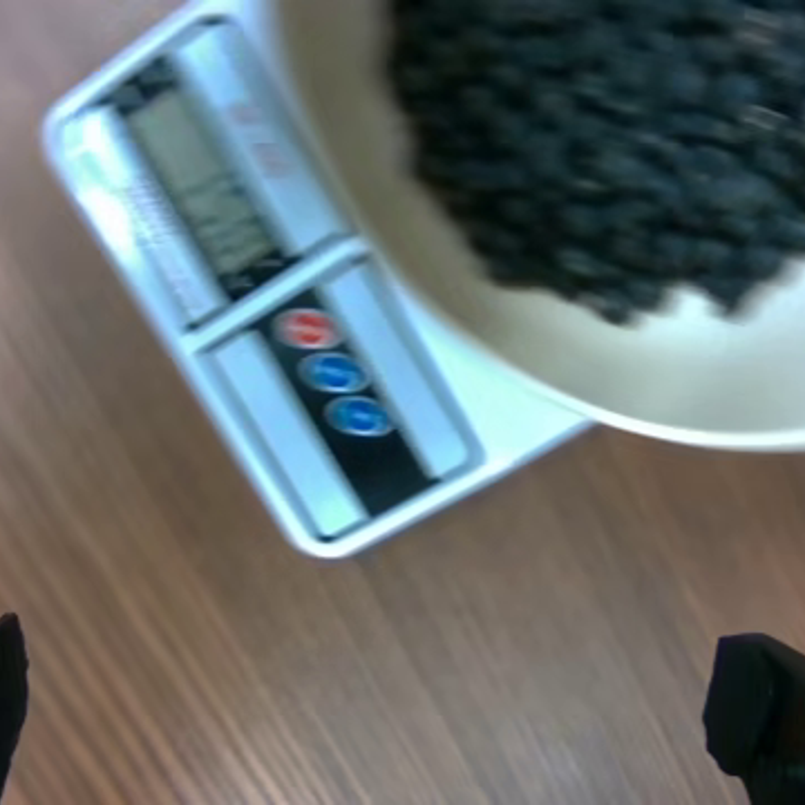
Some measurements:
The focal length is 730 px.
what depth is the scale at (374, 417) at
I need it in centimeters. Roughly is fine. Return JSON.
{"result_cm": 20}
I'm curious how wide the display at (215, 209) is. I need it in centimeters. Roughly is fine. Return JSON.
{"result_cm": 2}
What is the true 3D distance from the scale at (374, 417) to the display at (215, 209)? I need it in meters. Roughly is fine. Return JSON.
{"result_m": 0.07}
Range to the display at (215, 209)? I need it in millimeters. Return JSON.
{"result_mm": 200}
